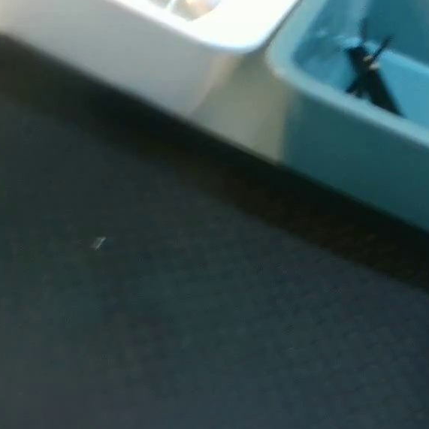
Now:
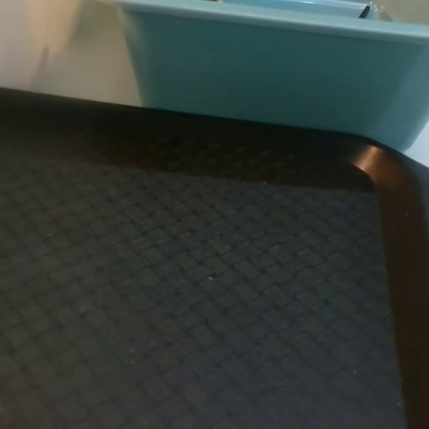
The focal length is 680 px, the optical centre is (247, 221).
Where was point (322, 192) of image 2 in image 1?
[410, 292]
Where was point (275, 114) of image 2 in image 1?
[391, 207]
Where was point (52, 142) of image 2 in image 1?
[195, 173]
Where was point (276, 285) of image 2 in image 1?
[345, 372]
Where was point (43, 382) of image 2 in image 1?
[141, 399]
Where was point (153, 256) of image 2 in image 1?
[252, 311]
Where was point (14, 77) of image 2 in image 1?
[180, 104]
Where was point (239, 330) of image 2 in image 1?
[304, 404]
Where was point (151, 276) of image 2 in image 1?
[245, 330]
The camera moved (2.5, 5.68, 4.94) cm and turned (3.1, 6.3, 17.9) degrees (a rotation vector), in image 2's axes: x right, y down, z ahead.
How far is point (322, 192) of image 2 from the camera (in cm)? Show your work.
In image 1: (410, 292)
Lens distortion: small
Without the rotation = (410, 292) rotated by (-3.1, -6.3, -17.9) degrees = (354, 286)
Shift in y = 286 − 192 = 94 px
Pixels from centre = 286 − 221 = 65 px
Depth = (focal length × move down − pixels from centre × move ahead) / shift = (680 × 5.68 − 65 × 4.94) / 94 = (3862.4 − 321.1) / 94 = 3541.3 / 94 = 37.7 cm
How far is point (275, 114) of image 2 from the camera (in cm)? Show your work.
In image 1: (391, 207)
Lens distortion: small
Without the rotation = (391, 207) rotated by (-3.1, -6.3, -17.9) degrees = (310, 212)
Shift in y = 212 − 114 = 98 px
Pixels from centre = 212 − 221 = -9 px
Depth = (focal length × move down − pixels from centre × move ahead) / shift = (680 × 5.68 − (-9) × 4.94) / 98 = (3862.4 − (-44.46)) / 98 = 3906.86 / 98 = 39.9 cm
